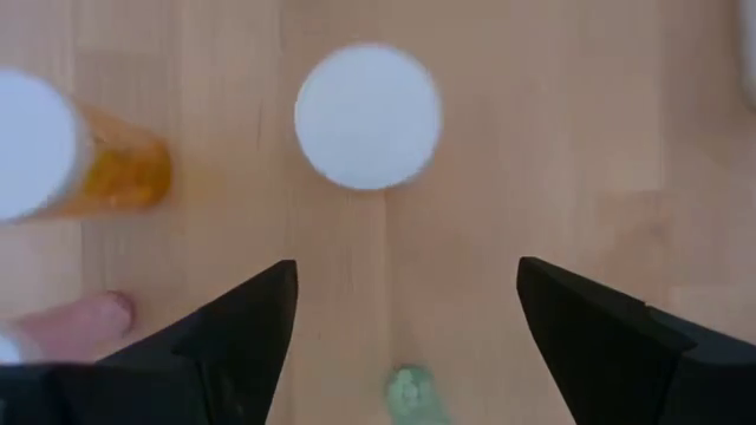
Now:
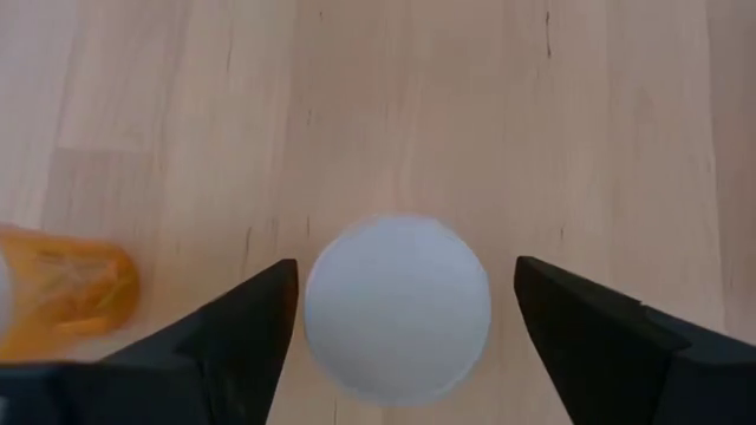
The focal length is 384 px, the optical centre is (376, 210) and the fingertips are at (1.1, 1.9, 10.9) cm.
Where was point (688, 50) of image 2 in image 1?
out of view
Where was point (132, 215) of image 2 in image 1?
[154, 109]
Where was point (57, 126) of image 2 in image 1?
[73, 29]
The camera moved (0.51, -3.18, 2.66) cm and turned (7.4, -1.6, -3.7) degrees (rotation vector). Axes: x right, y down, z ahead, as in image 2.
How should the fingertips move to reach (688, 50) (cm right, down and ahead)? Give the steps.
In image 1: out of view, so can't triangulate
Depth by eye ≈ 17.1 cm
Right of the camera ≈ 14.1 cm
Down from the camera ≈ -7.3 cm
Offset = (right, down, depth) - fingertips = (14.1, -7.3, 17.1) - (1.1, 1.9, 10.9) = (13.0, -9.2, 6.2) cm
Is that point where the fingertips would close? no
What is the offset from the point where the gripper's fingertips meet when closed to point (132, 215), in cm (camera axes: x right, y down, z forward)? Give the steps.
In image 1: (154, 109)
Lens distortion: small
Without the rotation = (154, 109) rotated by (-7.4, 1.6, 3.7) degrees = (179, 149)
Disparity in y = 149 - 215 = -66 px
Pixels from centre = 149 - 210 = -61 px
Depth = (focal length × move down - pixels from centre × move ahead) / disparity = (384 × (-3.18) - (-61) × 2.66) / (-66) = (-1221.12 - (-162.26)) / (-66) = -1058.86 / (-66) = 16.0 cm
Right of the camera = (x - centre x) × depth / focal length = (132 - 376) × 16.0 / 384 = -10.2 cm
Down from the camera = (y - centre y) × depth / focal length = (215 - 210) × 16.0 / 384 = 0.2 cm
Offset = (right, down, depth) - fingertips = (-10.2, 0.2, 16.0) - (1.1, 1.9, 10.9) = (-11.3, -1.7, 5.1) cm
Is that point where the fingertips would close? no
